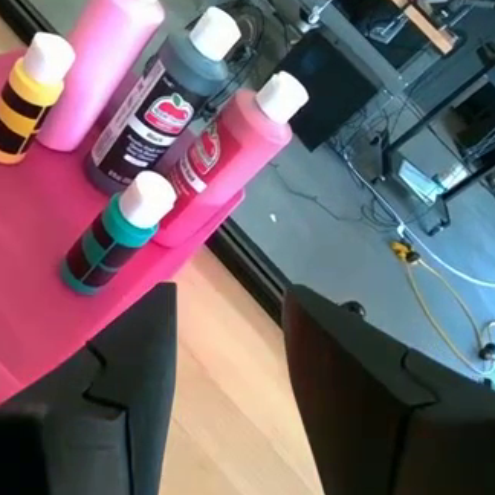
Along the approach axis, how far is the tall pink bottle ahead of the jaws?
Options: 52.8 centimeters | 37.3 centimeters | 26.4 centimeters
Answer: 26.4 centimeters
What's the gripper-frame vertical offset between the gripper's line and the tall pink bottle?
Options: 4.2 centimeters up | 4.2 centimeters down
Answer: 4.2 centimeters up
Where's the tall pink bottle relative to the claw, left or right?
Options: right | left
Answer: left
